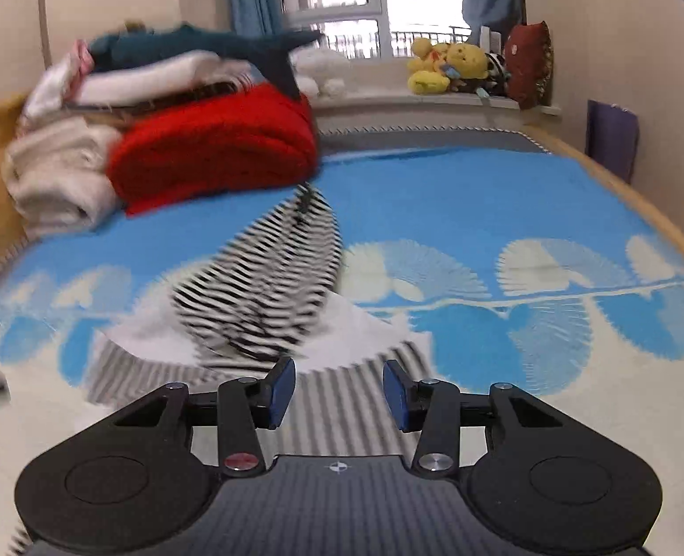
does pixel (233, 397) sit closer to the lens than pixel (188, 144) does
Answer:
yes
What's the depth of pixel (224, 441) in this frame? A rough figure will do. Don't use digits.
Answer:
sixty-two millimetres
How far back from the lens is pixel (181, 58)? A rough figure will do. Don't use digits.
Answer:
six hundred eighty-four millimetres
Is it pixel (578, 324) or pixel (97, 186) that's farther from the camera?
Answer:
pixel (97, 186)
